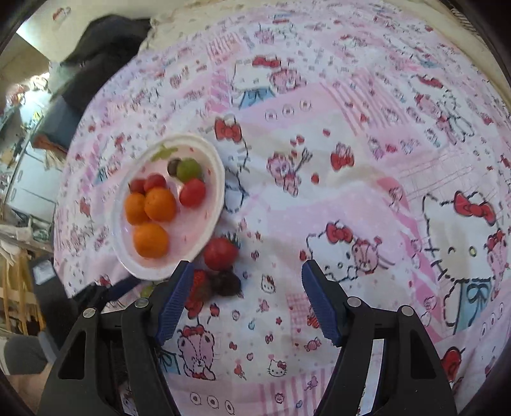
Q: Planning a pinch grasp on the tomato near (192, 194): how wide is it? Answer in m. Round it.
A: It's about 0.03 m across.
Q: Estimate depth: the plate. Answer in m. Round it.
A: About 0.23 m.
